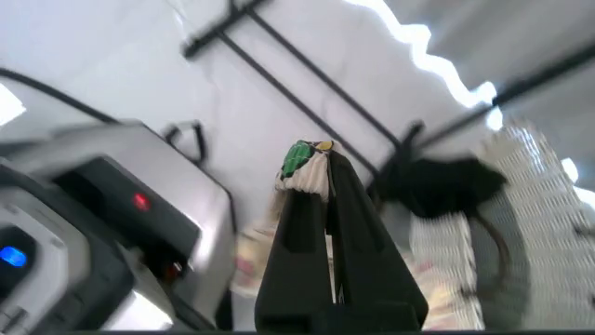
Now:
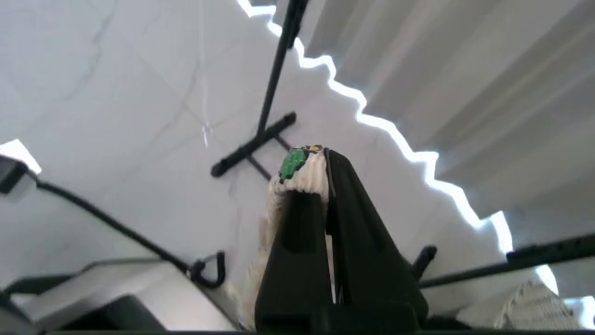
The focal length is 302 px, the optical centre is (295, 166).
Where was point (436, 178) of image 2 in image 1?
[427, 52]
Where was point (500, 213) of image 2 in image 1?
[488, 83]
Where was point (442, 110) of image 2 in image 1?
out of view
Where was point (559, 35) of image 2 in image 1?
out of view
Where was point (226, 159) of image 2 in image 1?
[199, 40]
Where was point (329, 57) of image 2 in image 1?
out of view
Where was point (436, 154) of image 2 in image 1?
[427, 31]
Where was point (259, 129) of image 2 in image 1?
[232, 4]
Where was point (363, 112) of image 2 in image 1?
out of view
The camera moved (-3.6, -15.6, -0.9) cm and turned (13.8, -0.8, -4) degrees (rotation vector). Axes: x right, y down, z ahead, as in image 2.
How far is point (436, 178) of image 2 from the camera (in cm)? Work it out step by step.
Match in image 1: (427, 52)
Lens distortion: small
Corrected for the turn = (427, 52) rotated by (-13.8, 0.8, 4) degrees = (430, 138)
Parallax in y = 138 - 178 = -40 px
Pixels from centre = 138 - 166 = -28 px
Depth = (focal length * move down - pixels from centre * move ahead) / parallax = (302 * (-15.6) - (-28) * (-0.9)) / (-40) = (-4711.2 - 25.2) / (-40) = -4736.4 / (-40) = 118.4 cm
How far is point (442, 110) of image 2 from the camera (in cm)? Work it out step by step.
Match in image 1: out of view, so can't triangulate
Depth by eye ~ 104.6 cm
